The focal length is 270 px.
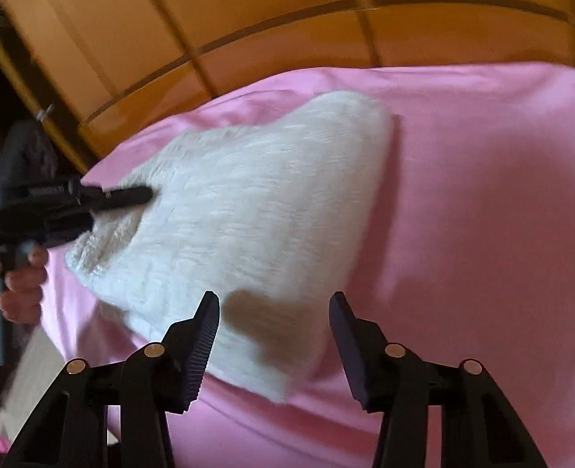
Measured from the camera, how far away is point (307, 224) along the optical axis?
15.8 centimetres

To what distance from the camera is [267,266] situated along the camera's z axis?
0.482 feet

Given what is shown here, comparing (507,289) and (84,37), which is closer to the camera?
(507,289)

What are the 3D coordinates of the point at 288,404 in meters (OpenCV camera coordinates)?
(0.002, 0.102, 0.143)

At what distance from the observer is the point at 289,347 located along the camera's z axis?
134mm

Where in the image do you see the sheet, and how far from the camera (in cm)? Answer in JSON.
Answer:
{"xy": [496, 223], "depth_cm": 16.4}

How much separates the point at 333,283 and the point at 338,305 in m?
0.045

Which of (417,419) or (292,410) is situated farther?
(292,410)

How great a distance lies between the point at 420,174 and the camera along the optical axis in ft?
0.714

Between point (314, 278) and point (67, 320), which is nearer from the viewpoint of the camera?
point (314, 278)

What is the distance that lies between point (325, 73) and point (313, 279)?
0.370 metres

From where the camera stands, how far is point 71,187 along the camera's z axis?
0.145 meters

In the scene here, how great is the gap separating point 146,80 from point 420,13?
0.631 m

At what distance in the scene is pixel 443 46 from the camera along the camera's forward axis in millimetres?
300

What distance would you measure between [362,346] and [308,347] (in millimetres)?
62

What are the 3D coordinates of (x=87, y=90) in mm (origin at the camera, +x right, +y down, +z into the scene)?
(-650, -468, 635)

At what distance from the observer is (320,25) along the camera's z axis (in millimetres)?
351

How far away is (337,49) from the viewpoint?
1.249ft
